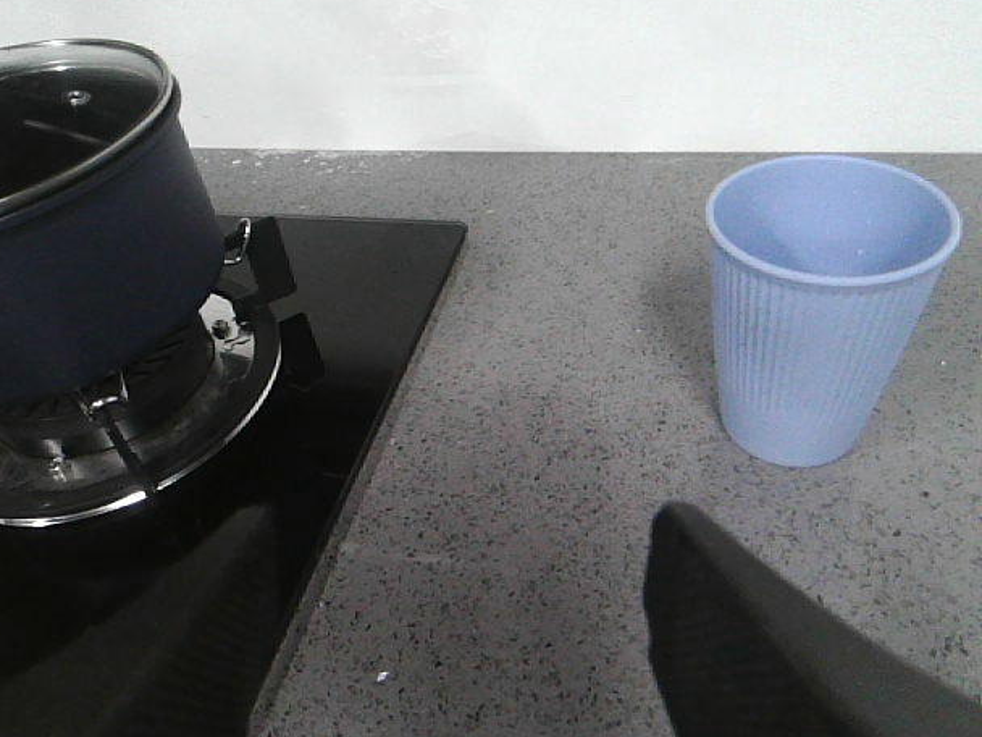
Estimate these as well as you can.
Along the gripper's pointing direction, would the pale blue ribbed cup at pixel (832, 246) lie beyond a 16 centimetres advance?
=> Yep.
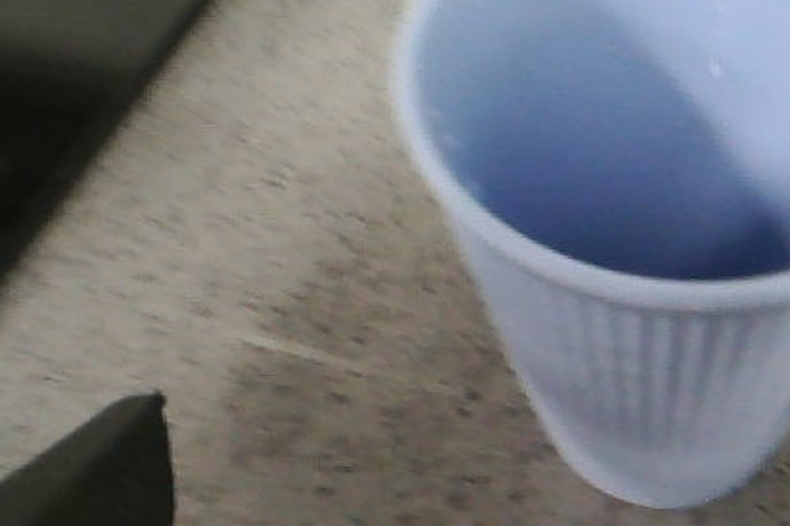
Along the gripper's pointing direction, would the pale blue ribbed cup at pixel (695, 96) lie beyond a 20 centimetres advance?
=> Nope.
